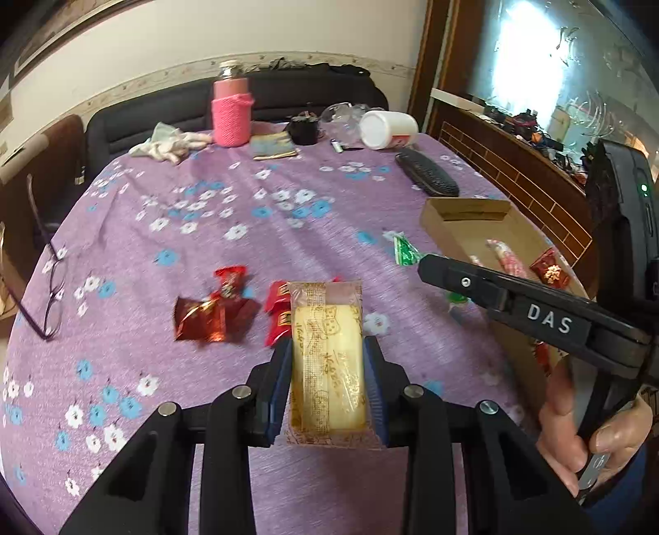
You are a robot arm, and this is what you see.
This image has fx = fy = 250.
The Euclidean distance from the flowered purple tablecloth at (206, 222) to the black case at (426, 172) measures 33.6 centimeters.
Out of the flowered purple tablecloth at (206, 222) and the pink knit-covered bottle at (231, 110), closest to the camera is the flowered purple tablecloth.
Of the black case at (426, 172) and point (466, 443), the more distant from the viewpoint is the black case at (426, 172).
